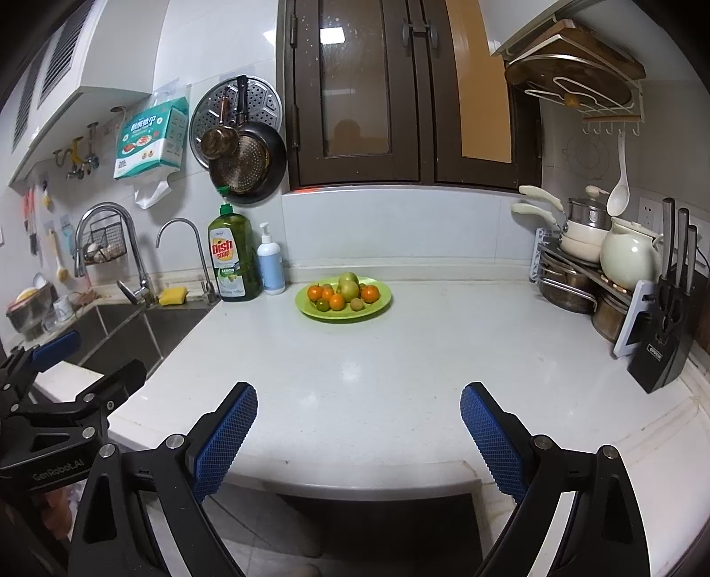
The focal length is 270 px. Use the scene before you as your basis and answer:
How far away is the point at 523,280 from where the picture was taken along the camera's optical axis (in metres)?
0.72

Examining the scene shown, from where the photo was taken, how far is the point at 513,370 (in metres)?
0.39

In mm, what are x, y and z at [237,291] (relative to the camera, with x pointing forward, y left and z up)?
(649, 308, 34)

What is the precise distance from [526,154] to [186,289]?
3.699 ft

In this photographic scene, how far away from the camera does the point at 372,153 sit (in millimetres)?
673

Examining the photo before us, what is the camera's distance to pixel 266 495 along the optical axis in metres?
0.25

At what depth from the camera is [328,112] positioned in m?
0.62

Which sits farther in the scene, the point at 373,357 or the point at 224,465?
the point at 373,357

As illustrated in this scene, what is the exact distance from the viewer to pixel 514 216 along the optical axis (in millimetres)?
650

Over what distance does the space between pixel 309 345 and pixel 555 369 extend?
44.8 cm

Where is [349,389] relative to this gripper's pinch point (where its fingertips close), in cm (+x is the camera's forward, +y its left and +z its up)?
(25.7, 1.5, -8.6)

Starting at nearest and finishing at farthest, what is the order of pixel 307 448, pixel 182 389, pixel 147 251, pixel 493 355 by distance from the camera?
pixel 307 448 → pixel 182 389 → pixel 493 355 → pixel 147 251

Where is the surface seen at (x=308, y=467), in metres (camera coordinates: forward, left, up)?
(0.268, 0.057, -0.184)

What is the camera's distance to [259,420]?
329 millimetres

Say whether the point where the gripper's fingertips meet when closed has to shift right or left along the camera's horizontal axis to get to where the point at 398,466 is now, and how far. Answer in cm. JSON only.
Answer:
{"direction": "right", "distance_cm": 4.3}

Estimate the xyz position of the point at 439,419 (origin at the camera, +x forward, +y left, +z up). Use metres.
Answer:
(0.323, -0.105, -0.149)

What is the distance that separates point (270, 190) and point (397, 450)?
0.65 metres

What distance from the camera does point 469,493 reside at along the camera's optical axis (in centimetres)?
23.6

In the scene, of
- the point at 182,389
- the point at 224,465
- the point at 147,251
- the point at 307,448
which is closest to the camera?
the point at 224,465

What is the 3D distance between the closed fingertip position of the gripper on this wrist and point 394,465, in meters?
0.20

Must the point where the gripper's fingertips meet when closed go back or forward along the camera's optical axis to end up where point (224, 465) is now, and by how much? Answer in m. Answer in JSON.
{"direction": "back", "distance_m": 0.055}

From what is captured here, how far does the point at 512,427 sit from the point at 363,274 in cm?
67.6

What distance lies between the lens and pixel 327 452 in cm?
28.7

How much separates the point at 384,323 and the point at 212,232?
459 millimetres

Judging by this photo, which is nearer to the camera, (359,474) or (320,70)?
(359,474)

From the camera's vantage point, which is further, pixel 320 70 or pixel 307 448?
pixel 320 70

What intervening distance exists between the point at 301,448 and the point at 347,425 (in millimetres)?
66
